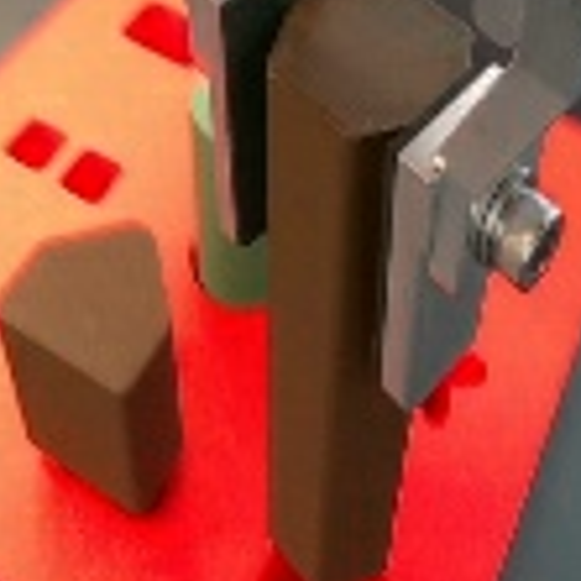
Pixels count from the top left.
camera depth of the spot at [332, 180]: 0.130 m.
proximity winner the spot at [54, 379] vs the spot at [332, 300]: The spot at [332, 300].
distance camera to the spot at [102, 405]: 0.193 m.
measured depth of the spot at [531, 358]: 0.264 m.
camera depth of the spot at [526, 353]: 0.265 m.
measured depth of the spot at [332, 196]: 0.132 m.
real distance the spot at [54, 379] to the spot at [332, 180]: 0.097 m.
